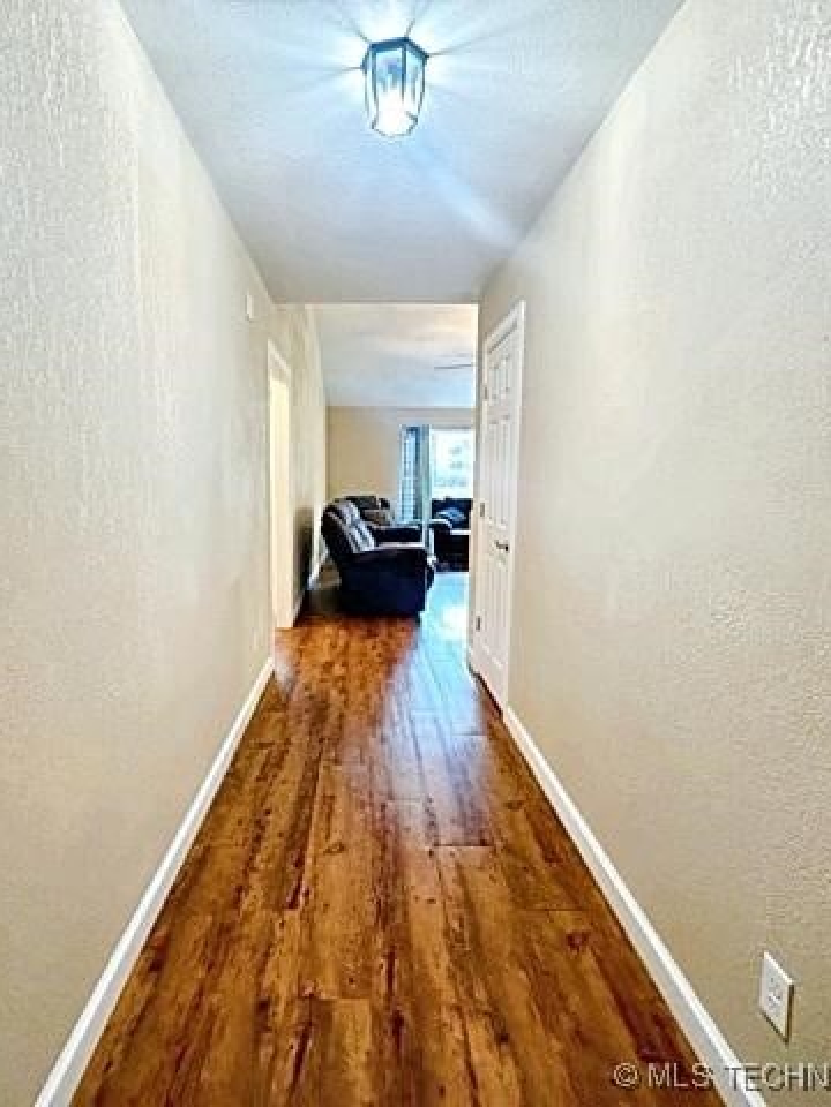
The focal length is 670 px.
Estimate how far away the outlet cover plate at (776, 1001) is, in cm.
113.3
